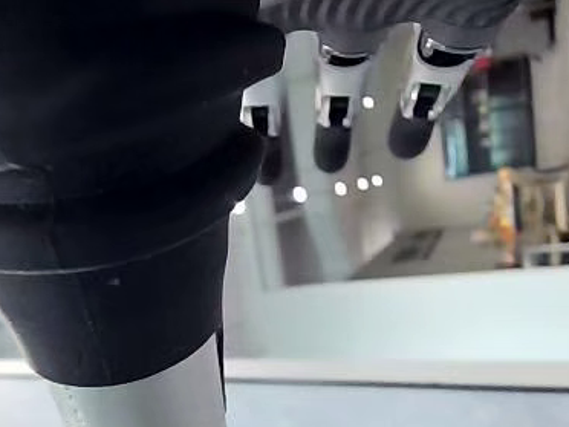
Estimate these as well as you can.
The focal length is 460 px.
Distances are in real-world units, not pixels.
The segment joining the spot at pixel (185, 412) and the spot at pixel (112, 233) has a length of 4 cm.
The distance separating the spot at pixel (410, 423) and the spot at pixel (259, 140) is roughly 69 cm.
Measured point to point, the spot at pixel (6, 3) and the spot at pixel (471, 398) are 69 cm apart.
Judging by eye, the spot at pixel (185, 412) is 7 cm from the camera.
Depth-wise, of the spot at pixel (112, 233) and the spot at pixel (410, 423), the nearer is the spot at pixel (112, 233).
